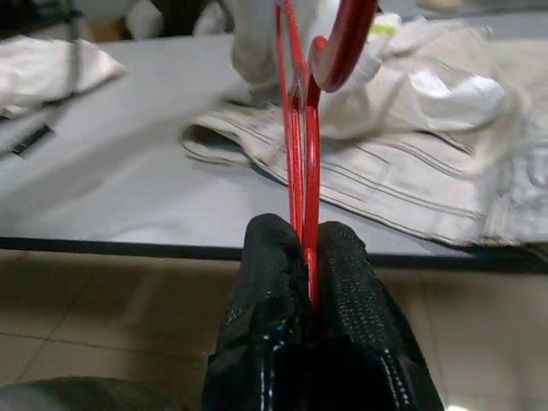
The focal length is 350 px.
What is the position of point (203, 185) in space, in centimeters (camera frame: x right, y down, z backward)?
(-6.3, -1.7, -32.2)

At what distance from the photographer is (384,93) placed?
29.2 cm

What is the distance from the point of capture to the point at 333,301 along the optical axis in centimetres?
6.4

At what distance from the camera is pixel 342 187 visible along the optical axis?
0.283 metres

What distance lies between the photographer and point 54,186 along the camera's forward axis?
0.354 meters

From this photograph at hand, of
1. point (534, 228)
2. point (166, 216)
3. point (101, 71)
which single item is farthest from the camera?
point (101, 71)

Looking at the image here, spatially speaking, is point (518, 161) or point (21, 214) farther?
point (21, 214)

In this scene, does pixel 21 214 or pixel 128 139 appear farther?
pixel 128 139

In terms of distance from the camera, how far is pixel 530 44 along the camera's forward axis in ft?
1.258

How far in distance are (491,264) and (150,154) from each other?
0.331 meters

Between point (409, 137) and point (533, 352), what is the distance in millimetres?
834

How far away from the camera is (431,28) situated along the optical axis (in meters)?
0.479

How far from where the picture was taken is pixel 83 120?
479 mm

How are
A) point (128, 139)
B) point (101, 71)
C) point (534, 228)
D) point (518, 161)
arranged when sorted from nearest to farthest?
point (534, 228)
point (518, 161)
point (128, 139)
point (101, 71)

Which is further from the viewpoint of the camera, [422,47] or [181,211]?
[422,47]

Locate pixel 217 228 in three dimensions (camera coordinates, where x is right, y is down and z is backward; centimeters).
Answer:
(-4.2, 1.9, -27.5)

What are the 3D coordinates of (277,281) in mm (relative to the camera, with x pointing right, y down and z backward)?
(1, 14, -64)

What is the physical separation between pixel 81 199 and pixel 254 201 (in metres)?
0.169

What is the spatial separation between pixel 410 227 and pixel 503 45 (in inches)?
12.10

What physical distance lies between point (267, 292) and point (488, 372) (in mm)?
986

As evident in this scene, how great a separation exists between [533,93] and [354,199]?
8.29 inches

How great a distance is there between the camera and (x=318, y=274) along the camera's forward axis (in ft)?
0.245

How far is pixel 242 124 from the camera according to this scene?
0.344 m
